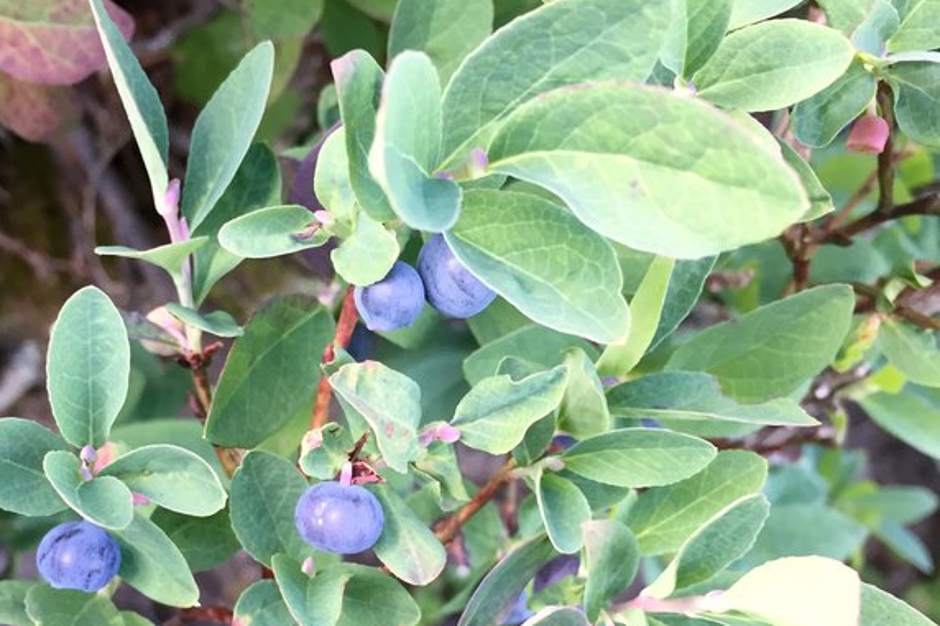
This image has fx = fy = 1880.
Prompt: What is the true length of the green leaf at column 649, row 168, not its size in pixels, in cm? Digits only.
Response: 3

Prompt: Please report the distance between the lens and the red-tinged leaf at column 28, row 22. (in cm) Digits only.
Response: 22

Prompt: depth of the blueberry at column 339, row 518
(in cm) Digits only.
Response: 18

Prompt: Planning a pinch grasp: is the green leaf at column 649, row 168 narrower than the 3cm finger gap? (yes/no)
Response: yes

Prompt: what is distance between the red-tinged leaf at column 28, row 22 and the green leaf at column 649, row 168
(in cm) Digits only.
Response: 10

